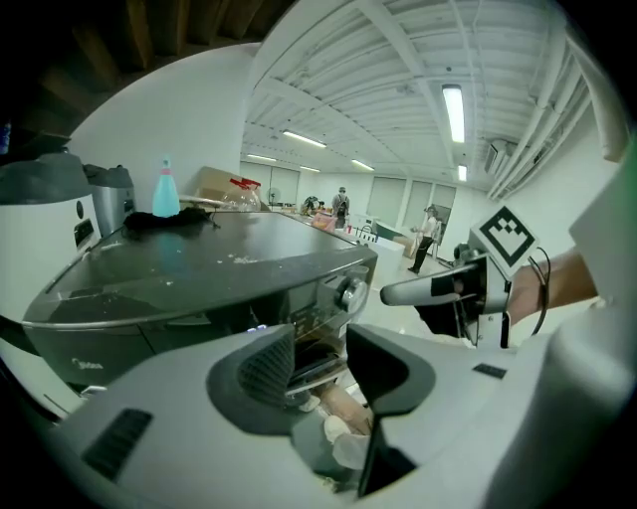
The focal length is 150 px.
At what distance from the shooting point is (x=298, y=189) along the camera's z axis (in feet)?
20.08

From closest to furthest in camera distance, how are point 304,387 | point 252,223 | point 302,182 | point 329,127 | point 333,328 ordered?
point 304,387
point 333,328
point 252,223
point 329,127
point 302,182

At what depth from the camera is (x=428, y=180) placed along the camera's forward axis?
4293 millimetres

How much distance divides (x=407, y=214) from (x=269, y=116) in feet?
16.72

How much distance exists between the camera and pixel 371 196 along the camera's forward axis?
215.59 inches

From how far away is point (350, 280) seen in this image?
0.26 metres

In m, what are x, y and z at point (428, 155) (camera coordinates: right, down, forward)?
(2.686, -2.399, 2.835)

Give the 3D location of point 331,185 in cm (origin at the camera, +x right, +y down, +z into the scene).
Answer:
(49.4, -272.7, 577.6)

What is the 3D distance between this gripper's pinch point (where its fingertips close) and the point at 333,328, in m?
0.18

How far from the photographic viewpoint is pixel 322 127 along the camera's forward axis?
9.192ft

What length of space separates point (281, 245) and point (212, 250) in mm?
120

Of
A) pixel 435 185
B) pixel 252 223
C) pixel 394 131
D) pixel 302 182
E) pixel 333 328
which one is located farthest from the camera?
pixel 302 182

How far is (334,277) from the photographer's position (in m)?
0.22

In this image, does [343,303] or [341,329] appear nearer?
[343,303]

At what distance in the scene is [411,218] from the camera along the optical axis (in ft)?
15.70

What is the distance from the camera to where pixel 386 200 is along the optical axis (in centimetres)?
518.8

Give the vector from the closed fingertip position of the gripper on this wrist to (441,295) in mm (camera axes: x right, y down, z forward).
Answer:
(113, -10, 12)

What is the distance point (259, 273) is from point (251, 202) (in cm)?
79.4

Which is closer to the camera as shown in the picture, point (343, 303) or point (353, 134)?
point (343, 303)

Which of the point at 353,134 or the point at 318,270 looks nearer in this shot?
the point at 318,270

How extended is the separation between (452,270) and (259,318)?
0.21m

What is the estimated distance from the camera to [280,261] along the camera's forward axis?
21.2 cm

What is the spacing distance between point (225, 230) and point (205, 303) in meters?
0.26

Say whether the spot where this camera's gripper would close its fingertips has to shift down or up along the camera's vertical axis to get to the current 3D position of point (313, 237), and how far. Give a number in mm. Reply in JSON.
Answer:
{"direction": "up", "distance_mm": 91}

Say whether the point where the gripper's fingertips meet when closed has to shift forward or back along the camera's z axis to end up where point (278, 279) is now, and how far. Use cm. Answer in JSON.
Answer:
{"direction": "forward", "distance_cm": 5.9}

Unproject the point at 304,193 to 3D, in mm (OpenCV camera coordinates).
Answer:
(-667, -2513, 6099)

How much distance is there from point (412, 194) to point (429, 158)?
183.8 centimetres
